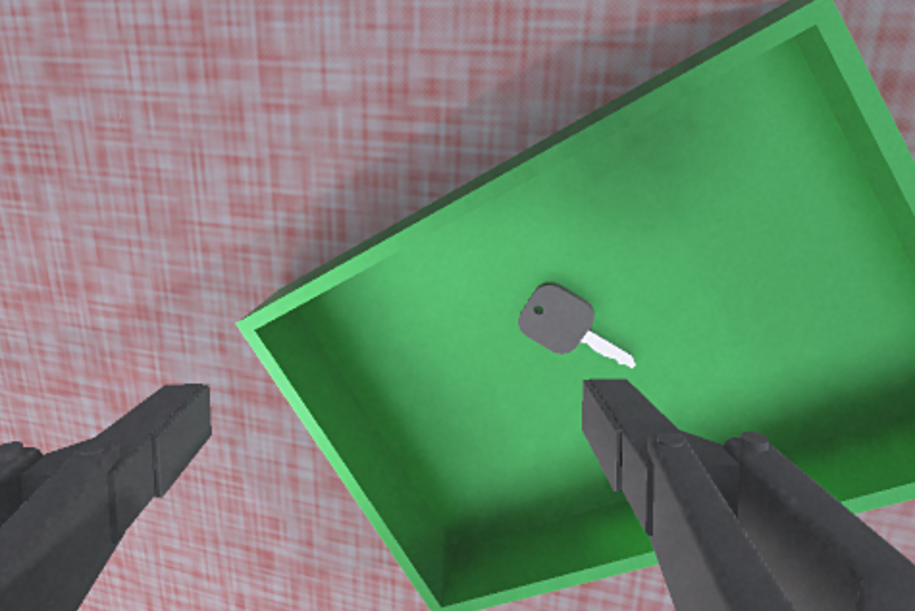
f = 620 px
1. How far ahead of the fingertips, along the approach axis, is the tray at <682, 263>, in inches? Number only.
3.1
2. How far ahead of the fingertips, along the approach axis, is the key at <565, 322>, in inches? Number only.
3.6
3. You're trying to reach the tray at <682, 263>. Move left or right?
right
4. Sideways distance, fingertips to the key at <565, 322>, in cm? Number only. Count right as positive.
+6.0
